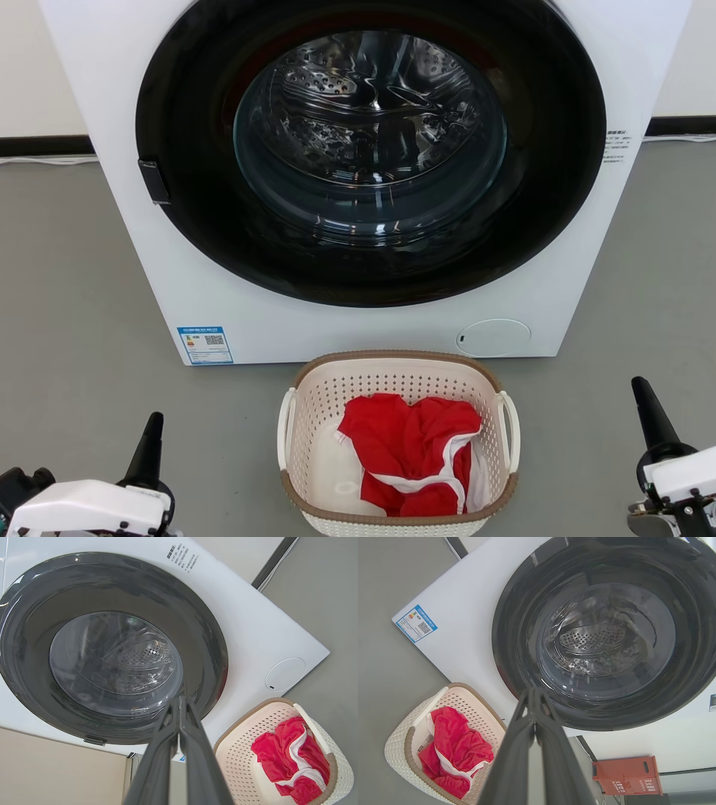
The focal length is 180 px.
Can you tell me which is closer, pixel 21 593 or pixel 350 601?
pixel 21 593

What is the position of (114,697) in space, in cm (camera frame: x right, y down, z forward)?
(-19.2, 8.1, 54.3)

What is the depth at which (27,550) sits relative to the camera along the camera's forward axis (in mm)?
318

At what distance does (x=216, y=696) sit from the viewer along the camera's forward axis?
49.3 cm

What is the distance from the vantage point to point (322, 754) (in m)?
0.381

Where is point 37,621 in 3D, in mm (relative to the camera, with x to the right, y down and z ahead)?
(-278, -97, 360)

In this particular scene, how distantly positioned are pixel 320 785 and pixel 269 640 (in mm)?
325

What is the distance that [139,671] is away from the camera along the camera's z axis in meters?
0.518

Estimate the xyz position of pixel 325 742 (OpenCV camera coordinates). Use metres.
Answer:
(0.258, 0.127, 0.311)

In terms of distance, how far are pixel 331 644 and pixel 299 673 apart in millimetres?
126

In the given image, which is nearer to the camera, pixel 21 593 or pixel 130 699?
pixel 21 593

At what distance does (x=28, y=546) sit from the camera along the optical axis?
12.45 inches

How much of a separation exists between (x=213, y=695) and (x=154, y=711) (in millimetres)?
190

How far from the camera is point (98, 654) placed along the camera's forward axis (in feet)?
1.547

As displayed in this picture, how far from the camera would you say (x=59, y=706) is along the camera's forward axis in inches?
18.56

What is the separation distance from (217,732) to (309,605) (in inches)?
21.94

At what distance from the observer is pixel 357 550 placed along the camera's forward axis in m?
0.584

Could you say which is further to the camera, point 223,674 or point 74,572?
point 223,674

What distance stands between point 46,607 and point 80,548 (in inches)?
4.83

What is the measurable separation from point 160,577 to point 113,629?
0.180 m

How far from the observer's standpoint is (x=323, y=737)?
324mm
